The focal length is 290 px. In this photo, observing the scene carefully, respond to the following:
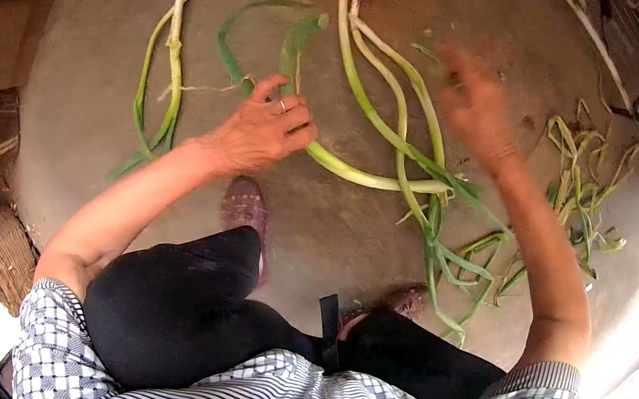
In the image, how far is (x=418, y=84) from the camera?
0.39 m

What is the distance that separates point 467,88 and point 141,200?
344 millimetres

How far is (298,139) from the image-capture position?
310mm

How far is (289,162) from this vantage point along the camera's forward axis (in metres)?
0.50

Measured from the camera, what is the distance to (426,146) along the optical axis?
1.395 feet

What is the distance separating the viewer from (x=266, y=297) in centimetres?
57.6

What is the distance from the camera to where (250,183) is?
0.48 meters

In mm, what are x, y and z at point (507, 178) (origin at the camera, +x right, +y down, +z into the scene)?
(181, -20, 236)

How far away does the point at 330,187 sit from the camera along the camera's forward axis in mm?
496

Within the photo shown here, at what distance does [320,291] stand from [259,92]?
0.40 m

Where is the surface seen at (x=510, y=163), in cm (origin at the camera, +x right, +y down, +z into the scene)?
(18.5, -3.4, 23.4)

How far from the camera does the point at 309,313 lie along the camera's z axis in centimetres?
57.2

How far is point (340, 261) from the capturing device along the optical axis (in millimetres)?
528

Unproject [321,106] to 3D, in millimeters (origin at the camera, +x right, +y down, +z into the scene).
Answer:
(4, -147, 441)

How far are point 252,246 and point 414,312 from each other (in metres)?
0.35
